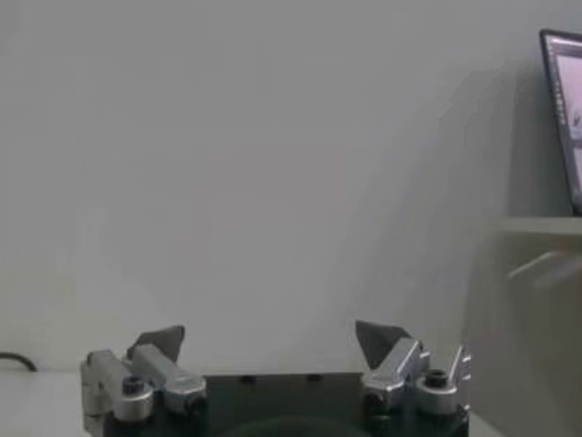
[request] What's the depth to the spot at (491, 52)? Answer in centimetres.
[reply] Maybe 68.3 cm.
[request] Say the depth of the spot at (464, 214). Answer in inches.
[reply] Close to 26.3 in.
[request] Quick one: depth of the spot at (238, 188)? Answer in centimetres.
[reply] The depth is 59.4 cm.
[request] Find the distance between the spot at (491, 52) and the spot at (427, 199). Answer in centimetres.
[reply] ~23.0 cm
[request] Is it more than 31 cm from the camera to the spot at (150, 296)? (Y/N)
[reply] Y
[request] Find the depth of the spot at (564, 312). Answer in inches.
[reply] That's 26.5 in.
